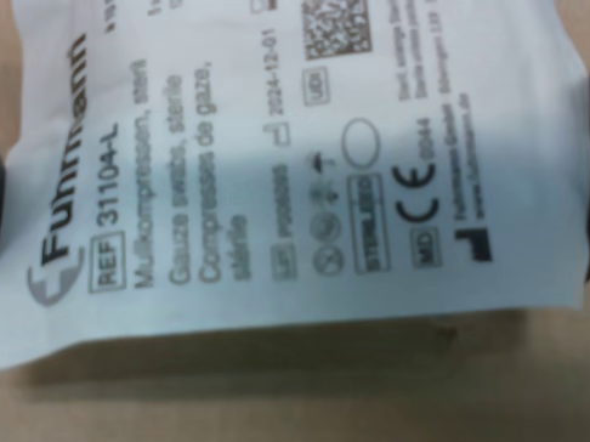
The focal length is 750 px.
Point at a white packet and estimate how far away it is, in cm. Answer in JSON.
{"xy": [271, 163], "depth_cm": 9.4}
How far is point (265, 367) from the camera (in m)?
0.117
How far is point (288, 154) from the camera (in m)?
0.094
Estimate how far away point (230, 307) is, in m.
0.091
